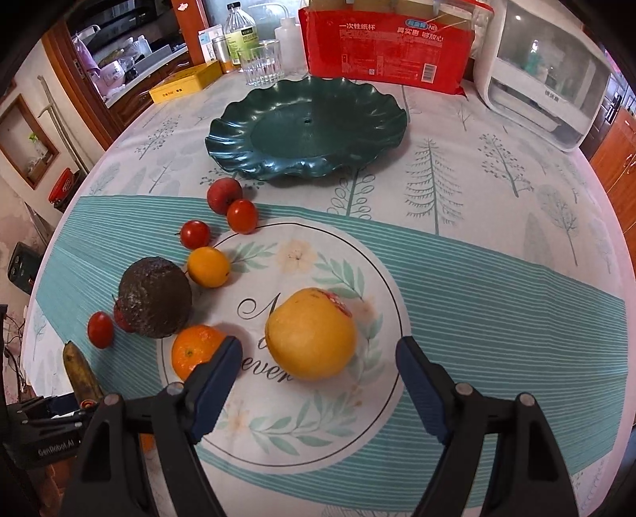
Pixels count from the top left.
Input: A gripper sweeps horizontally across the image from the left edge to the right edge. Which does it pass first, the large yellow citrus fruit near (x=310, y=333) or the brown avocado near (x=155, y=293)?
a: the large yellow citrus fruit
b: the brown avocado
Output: b
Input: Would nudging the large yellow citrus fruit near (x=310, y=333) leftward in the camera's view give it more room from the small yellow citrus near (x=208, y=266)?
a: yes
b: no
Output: b
